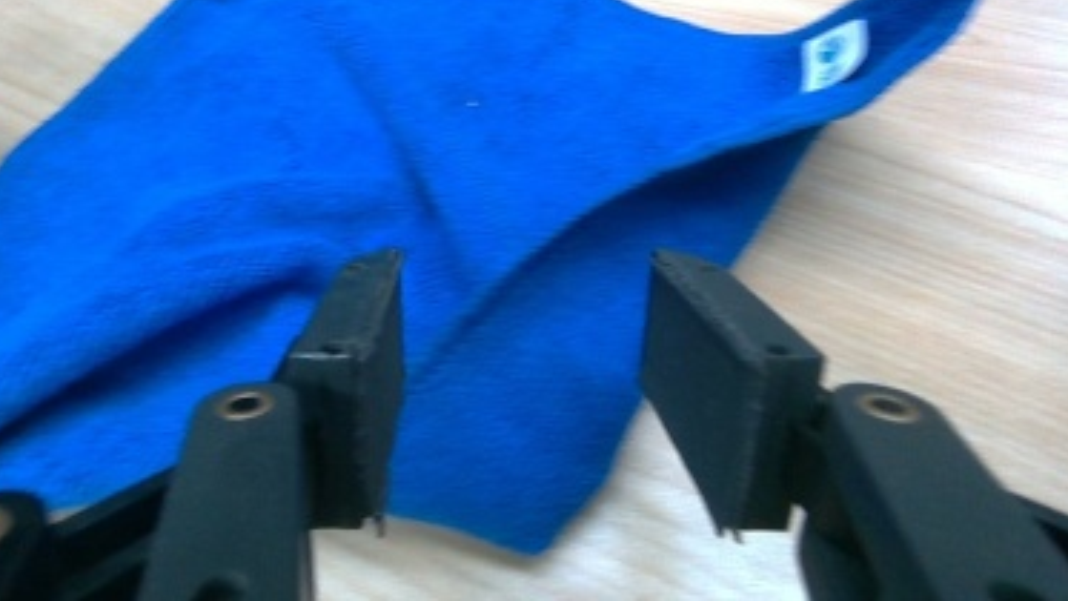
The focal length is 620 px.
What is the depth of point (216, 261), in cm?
18.0
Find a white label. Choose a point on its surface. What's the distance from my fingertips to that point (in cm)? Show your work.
Where the fingertips would meet: at (520, 293), depth: about 11.2 cm
White label: at (831, 52), depth: about 18.3 cm
Ahead = object depth - fingertip depth = 18.3 - 11.2 = 7.1 cm
Right of the fingertips: about 9.8 cm
Down from the fingertips: about -6.7 cm
Total distance = sqrt(ahead^2 + right^2 + down^2) = sqrt(7.1^2 + 9.8^2 + (-6.7)^2) = 13.8 cm
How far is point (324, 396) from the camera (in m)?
0.072
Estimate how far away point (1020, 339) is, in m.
0.142
